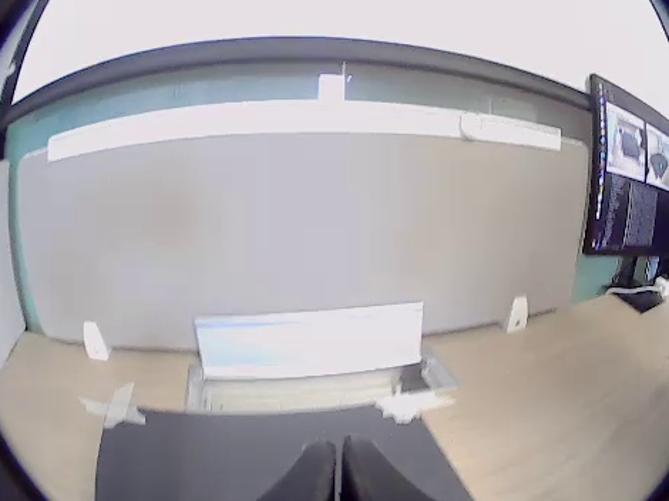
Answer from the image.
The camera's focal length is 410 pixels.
The spot at pixel (191, 114) lies at roughly 16.3 inches from the camera.
In camera coordinates, the spot at pixel (301, 60) has a depth of 16.6 inches.
The photo places the spot at pixel (288, 376) at a depth of 20.7 inches.
Comparing how far the spot at pixel (319, 80) and the spot at pixel (501, 343) are from the camera, the farther is the spot at pixel (501, 343).
The Euclidean distance from the spot at pixel (501, 343) to the spot at pixel (301, 60) measures 19.8 inches.
